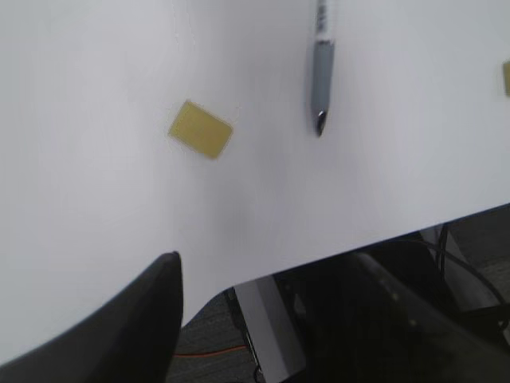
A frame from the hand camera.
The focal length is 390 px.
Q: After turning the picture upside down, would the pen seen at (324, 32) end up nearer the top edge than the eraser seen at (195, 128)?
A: No
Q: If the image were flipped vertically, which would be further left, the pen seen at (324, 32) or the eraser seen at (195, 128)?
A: The eraser
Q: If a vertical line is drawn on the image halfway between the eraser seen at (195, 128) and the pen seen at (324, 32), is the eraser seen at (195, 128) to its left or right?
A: Left
